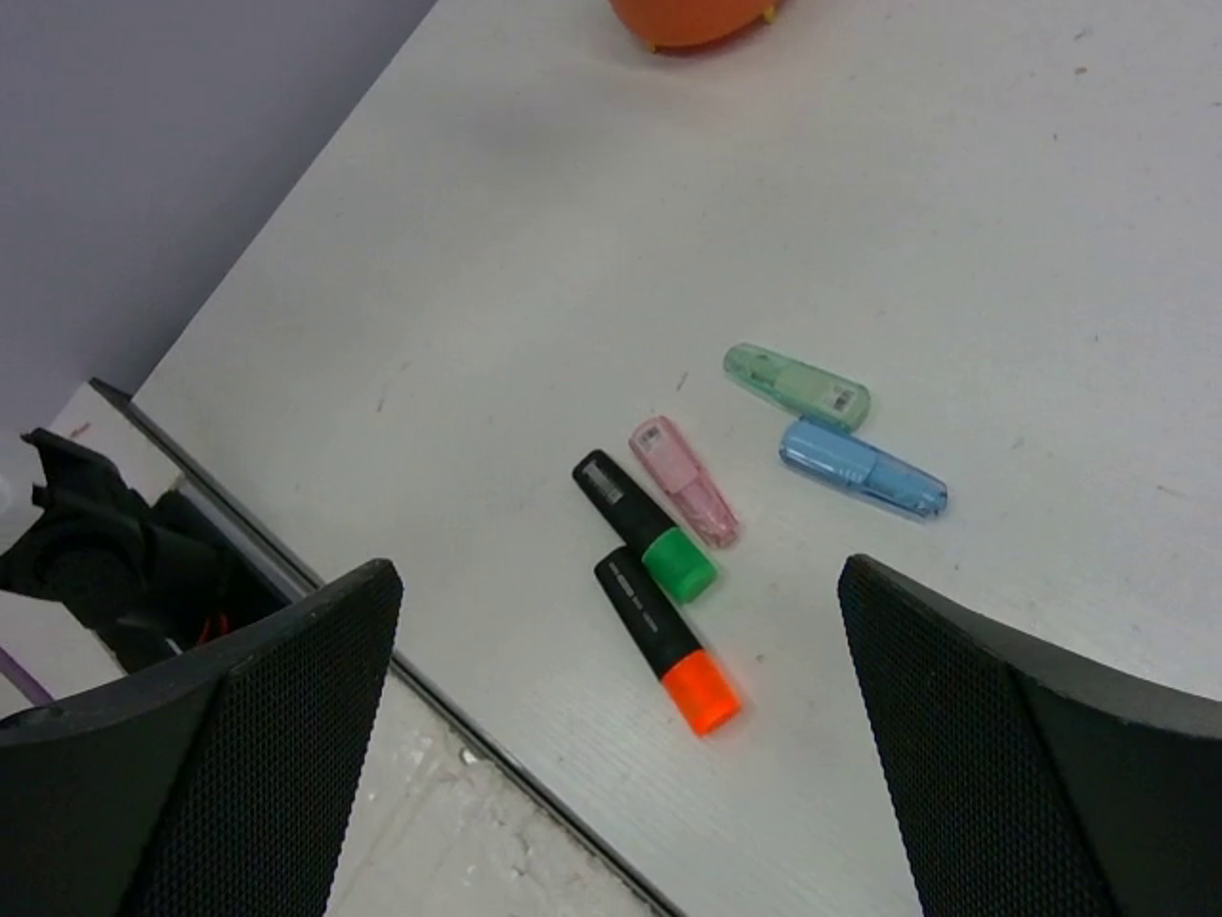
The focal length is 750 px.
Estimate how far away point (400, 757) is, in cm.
40.8
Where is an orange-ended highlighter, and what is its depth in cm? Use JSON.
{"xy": [676, 658], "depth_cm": 36.2}
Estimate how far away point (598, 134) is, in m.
0.55
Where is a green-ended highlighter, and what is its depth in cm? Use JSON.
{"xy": [804, 390], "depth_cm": 39.3}
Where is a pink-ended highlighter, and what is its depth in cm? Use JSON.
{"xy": [655, 440], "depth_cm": 41.6}
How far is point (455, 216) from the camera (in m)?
0.57
